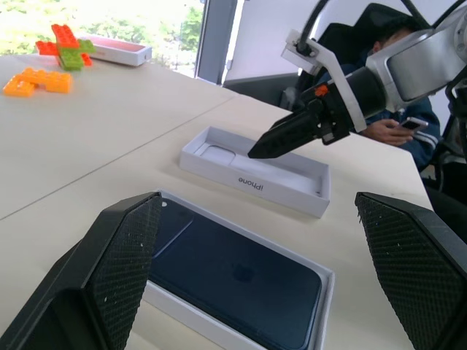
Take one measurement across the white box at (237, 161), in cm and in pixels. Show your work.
Actual span ≈ 17.9 cm
Endpoints: (187, 145), (330, 193)
Span in pixels = √((330 − 187)² + (193 − 145)²) = 151 px
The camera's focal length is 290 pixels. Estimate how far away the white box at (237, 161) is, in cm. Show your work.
Distance = focal length × actual span ÷ span in pixels = 290 × 17.9 ÷ 151 = 34.4 cm
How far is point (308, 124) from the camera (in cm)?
28.5
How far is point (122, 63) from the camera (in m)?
0.614
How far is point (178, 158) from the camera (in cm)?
35.5
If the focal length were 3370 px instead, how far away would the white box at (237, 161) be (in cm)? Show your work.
Distance = focal length × actual span ÷ span in pixels = 3370 × 17.9 ÷ 151 = 399.5 cm
